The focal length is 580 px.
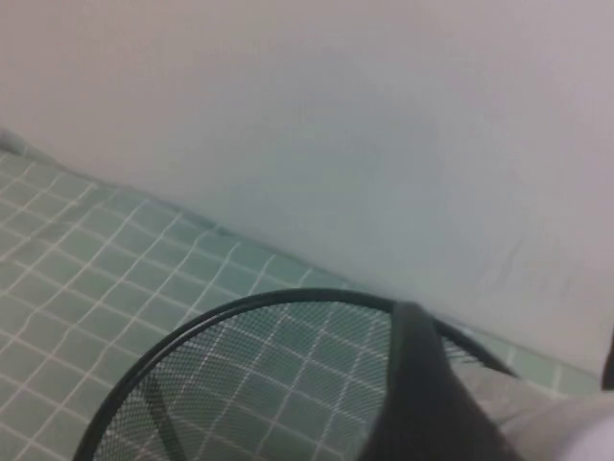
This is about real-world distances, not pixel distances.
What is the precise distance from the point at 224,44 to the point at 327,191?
18.2 cm

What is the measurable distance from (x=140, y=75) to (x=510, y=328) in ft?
1.629

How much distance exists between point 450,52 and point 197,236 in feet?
1.605

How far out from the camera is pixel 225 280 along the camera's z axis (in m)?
0.777

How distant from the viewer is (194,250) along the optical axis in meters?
0.821

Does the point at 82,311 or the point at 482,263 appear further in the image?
the point at 82,311

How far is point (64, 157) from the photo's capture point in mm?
861

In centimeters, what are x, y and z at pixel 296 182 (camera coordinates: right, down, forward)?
(-0.9, -6.7, 64.4)

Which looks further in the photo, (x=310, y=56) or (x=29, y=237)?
(x=29, y=237)

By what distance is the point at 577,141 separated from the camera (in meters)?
0.443

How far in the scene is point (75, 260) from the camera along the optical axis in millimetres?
816

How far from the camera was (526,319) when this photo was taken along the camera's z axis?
615 millimetres

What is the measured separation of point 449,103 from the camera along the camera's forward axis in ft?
1.566

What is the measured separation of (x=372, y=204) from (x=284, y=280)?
8.32 inches

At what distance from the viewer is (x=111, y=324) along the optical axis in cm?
73.4

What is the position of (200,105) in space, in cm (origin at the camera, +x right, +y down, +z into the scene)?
(-11.4, -15.1, 63.9)

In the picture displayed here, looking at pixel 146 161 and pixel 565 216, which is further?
pixel 146 161

